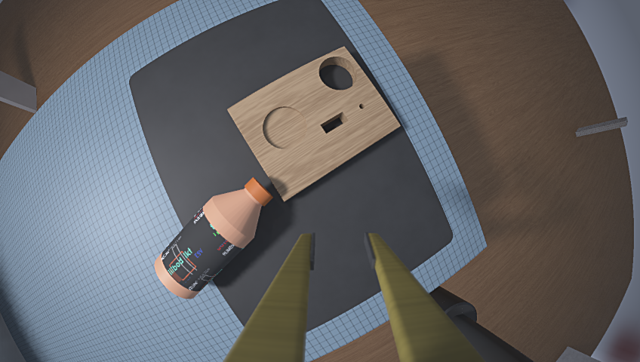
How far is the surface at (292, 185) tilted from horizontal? ~0 deg
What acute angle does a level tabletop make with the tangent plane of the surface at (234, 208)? ~32 deg
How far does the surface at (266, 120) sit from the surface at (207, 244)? ~15.0 cm
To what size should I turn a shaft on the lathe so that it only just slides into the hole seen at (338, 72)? ~4.7 cm
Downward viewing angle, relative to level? ~82 deg
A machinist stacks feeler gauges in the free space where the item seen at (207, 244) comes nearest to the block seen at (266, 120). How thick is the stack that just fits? ~0.8 cm
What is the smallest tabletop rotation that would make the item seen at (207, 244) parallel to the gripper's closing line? ~45 deg
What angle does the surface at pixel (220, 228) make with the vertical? ~88 deg
